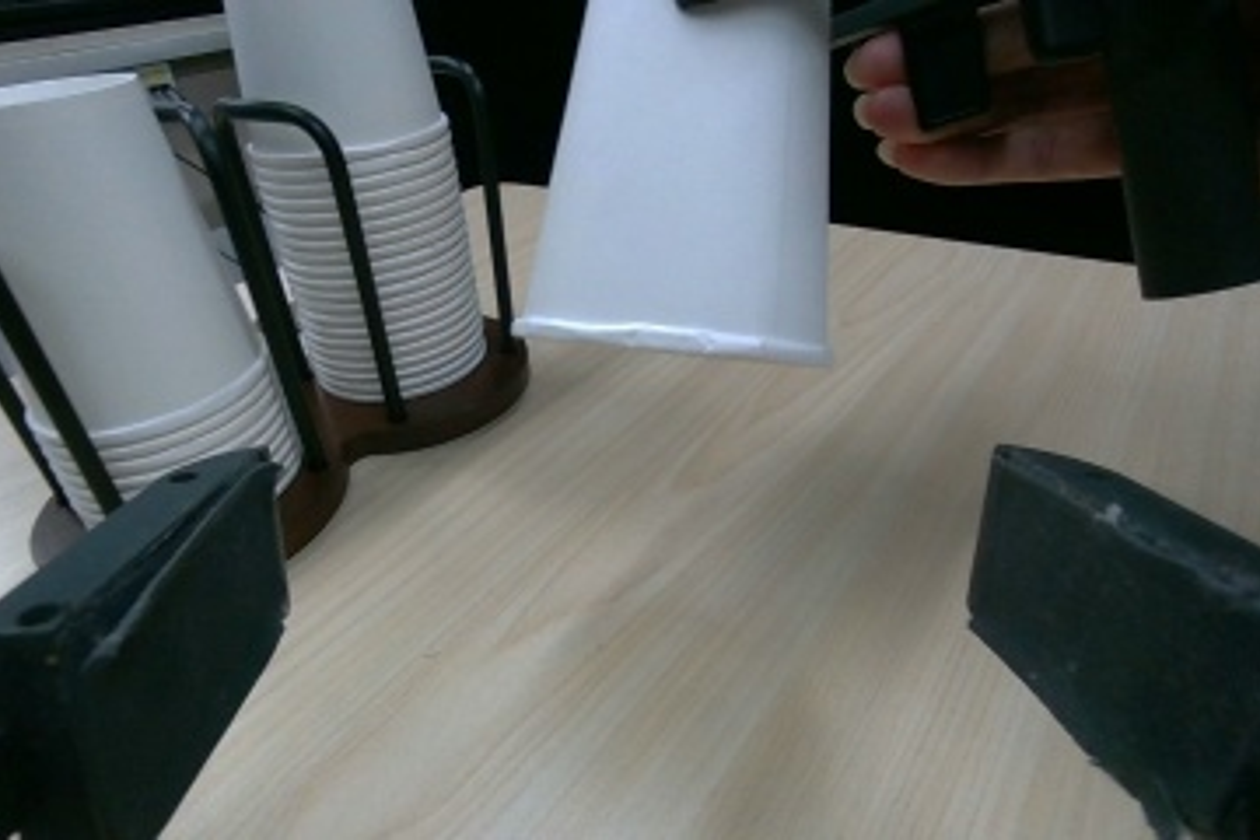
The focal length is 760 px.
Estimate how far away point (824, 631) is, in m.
0.21
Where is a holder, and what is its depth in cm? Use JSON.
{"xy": [348, 428], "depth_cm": 29.4}
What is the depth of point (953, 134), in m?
0.21
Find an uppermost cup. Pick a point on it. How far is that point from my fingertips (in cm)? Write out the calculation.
Where the fingertips would meet: pixel (636, 464), depth: about 11.2 cm
Uppermost cup: pixel (327, 54), depth: about 24.4 cm
Forward = object depth - fingertip depth = 24.4 - 11.2 = 13.2 cm
Right of the fingertips: about -8.7 cm
Down from the fingertips: about -12.5 cm
Total distance = sqrt(forward^2 + right^2 + down^2) = sqrt(13.2^2 + (-8.7)^2 + (-12.5)^2) = 20.2 cm
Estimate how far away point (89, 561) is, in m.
0.07
